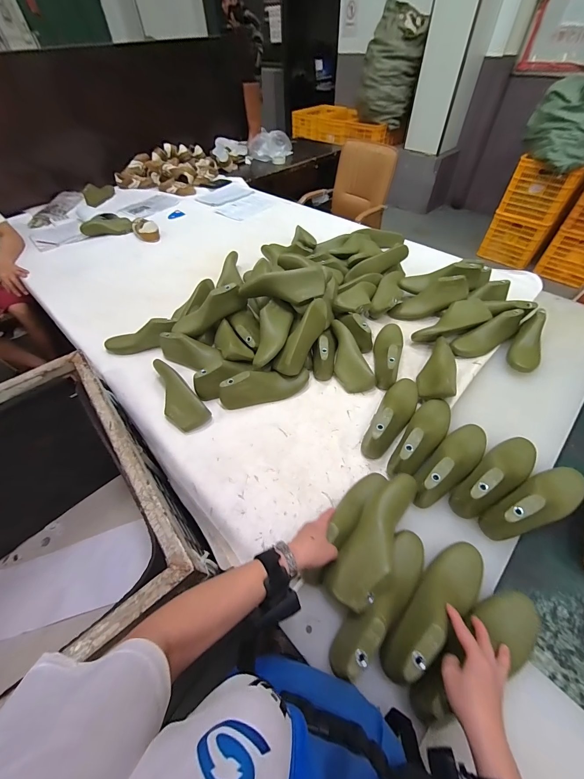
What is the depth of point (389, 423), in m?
0.659
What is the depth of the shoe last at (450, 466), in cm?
61.2
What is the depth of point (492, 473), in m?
0.547
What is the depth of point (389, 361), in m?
0.791
